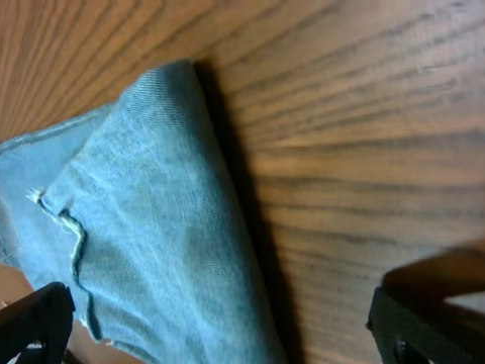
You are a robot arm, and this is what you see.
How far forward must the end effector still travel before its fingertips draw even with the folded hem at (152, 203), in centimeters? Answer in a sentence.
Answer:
Counting only the direction the gripper points, the folded hem at (152, 203) is ahead of the jaw tips by 5.4 centimeters.
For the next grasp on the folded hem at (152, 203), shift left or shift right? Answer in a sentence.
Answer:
The folded hem at (152, 203) lies to the gripper's left.
